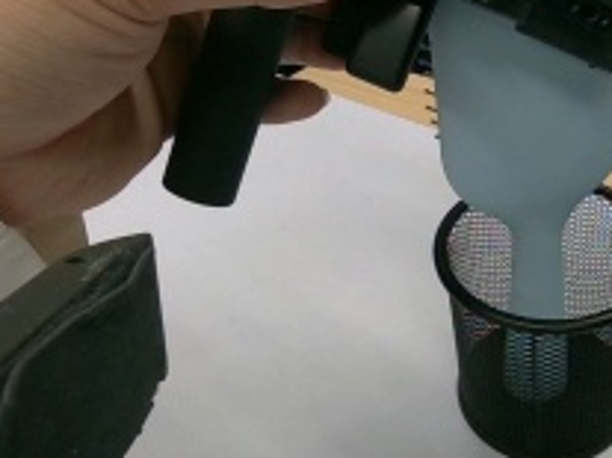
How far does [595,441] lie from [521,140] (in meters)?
0.148

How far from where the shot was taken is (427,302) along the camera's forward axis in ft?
1.208

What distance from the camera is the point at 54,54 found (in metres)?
0.154

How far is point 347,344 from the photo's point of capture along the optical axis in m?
0.357

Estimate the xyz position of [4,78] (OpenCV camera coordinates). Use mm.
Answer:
(-67, -34, 156)

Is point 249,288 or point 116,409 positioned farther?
point 249,288

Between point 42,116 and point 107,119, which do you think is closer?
point 42,116

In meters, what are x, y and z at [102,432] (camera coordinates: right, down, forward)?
(-0.023, 0.023, 0.078)

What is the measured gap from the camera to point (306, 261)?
1.373ft

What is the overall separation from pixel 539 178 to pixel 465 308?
5.7 centimetres

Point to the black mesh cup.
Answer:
(548, 335)

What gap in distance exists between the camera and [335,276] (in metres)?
0.403

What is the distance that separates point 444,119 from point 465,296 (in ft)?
0.220

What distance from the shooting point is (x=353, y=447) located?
30.7cm

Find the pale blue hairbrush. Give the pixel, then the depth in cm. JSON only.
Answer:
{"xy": [539, 87], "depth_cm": 19.3}

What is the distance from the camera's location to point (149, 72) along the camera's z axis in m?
0.198

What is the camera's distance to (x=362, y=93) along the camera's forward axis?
0.617m

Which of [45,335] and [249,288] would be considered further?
[249,288]

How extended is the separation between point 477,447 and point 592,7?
20.5cm
